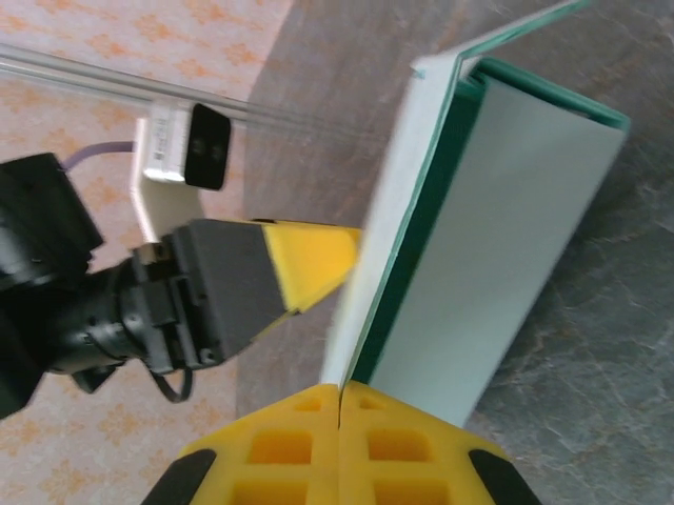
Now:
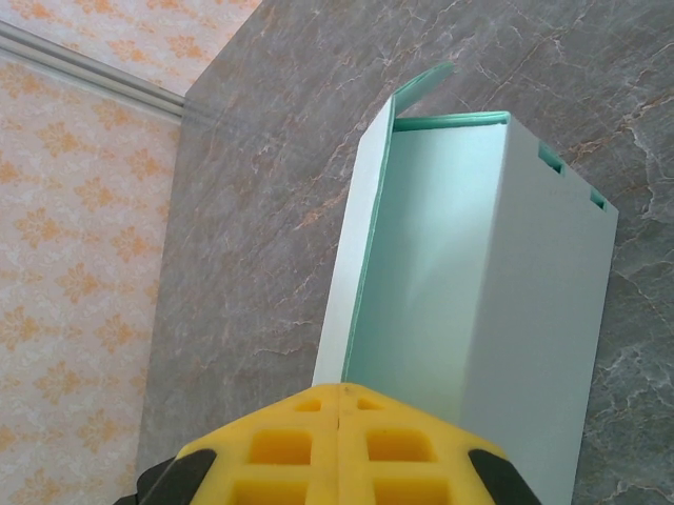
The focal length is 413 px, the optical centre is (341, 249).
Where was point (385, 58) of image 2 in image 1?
[402, 20]
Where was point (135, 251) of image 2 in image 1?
hidden
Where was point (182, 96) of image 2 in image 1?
[245, 101]
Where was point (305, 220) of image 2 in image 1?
[344, 205]
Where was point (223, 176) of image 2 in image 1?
[279, 172]
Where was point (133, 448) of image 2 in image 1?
hidden
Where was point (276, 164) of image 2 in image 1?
[318, 153]
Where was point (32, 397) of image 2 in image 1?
[147, 388]
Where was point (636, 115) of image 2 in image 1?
out of view
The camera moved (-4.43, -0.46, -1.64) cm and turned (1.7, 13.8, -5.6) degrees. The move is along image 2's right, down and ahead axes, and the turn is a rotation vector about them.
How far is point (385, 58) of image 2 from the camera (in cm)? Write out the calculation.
In image 1: (402, 20)
Lens distortion: small
Without the rotation = (402, 20) rotated by (-1.7, -13.8, 5.6) degrees = (323, 41)
Shift in x = 323 − 385 = -62 px
Pixels from centre = 323 − 341 = -18 px
Depth = (focal length × move right − pixels from centre × move ahead) ÷ shift = (413 × (-4.43) − (-18) × (-1.64)) ÷ (-62) = (-1829.59 − 29.52) ÷ (-62) = -1859.11 ÷ (-62) = 30.0 cm
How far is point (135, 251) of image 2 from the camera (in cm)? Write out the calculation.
In image 1: hidden, so can't triangulate
Estimated depth ≈ 67.0 cm
